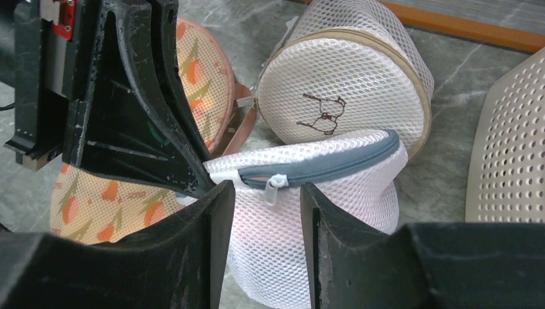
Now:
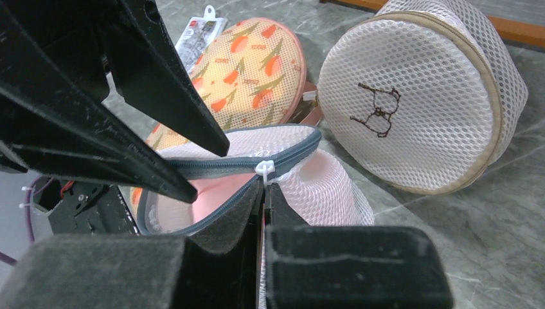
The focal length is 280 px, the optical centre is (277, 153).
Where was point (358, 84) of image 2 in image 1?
[303, 94]
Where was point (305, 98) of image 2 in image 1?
[240, 105]
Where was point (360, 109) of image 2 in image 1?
[306, 115]
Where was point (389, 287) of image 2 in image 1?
on the gripper
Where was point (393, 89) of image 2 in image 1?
[338, 98]
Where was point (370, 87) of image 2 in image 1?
[316, 96]
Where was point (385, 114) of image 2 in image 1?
[332, 117]
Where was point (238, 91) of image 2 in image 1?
hidden
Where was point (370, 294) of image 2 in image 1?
on the gripper
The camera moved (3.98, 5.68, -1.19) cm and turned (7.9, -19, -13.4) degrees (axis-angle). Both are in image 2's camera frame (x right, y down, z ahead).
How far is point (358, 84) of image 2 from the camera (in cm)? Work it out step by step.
Same point in image 1: (303, 94)
Lens distortion: small
With the camera's turn undone = (303, 94) rotated by (-7.9, 19, 13.4) degrees = (411, 149)
Parallax in y = 149 - 84 = 65 px
Pixels from centre = 149 - 153 = -4 px
Depth = (focal length * move down - pixels from centre * move ahead) / parallax = (280 * 5.68 - (-4) * (-1.19)) / 65 = (1590.4 - 4.76) / 65 = 1585.64 / 65 = 24.4 cm
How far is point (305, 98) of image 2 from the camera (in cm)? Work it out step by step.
Same point in image 1: (240, 105)
Lens distortion: small
With the camera's turn undone = (240, 105) rotated by (-7.9, 19, 13.4) degrees = (341, 147)
Parallax in y = 147 - 98 = 49 px
Pixels from centre = 147 - 153 = -6 px
Depth = (focal length * move down - pixels from centre * move ahead) / parallax = (280 * 5.68 - (-6) * (-1.19)) / 49 = (1590.4 - 7.14) / 49 = 1583.26 / 49 = 32.3 cm
